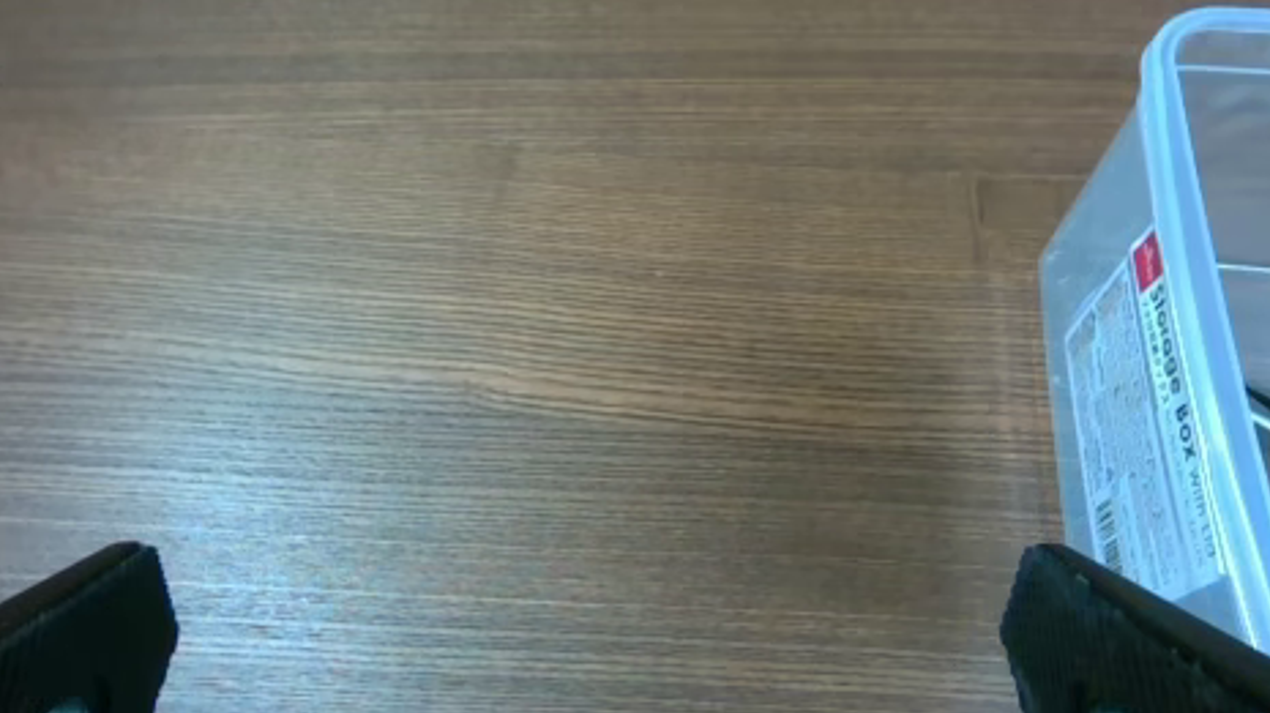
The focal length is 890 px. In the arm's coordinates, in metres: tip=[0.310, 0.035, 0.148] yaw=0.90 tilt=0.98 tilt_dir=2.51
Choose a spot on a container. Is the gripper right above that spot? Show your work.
Container: pixel (1260, 247)
Where the gripper would land: (620, 705)
Offset right in the image: about 0.205 m
Offset up in the image: about 0.132 m
Image right, in the arm's axes = (cos(yaw), sin(yaw)) = (cos(0.90), sin(0.90)) = (0.622, 0.783)
Image up, in the arm's axes = (-sin(yaw), cos(yaw)) = (-0.783, 0.622)
Move = offset right * image right + offset up * image up = 0.205 * (0.622, 0.783) + 0.132 * (-0.783, 0.622) = (0.024, 0.243) m
Target = tip + move = (0.310, 0.035) + (0.024, 0.243) = (0.334, 0.278) m
Length of the move = sqrt(0.024^2 + 0.243^2) = 0.244 m
Lined up (within 0.02 m)? 0.244 >= 0.02, so no
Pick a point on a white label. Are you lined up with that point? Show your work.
White label: pixel (1145, 465)
Where the gripper would land: (620, 705)
Offset right in the image: about 0.120 m
Offset up in the image: about 0.045 m
Image right, in the arm's axes = (cos(yaw), sin(yaw)) = (cos(0.90), sin(0.90)) = (0.622, 0.783)
Image up, in the arm's axes = (-sin(yaw), cos(yaw)) = (-0.783, 0.622)
Move = offset right * image right + offset up * image up = 0.120 * (0.622, 0.783) + 0.045 * (-0.783, 0.622) = (0.039, 0.122) m
Target = tip + move = (0.310, 0.035) + (0.039, 0.122) = (0.349, 0.157) m
Length of the move = sqrt(0.039^2 + 0.122^2) = 0.128 m
Lined up (within 0.02 m)? 0.128 >= 0.02, so no
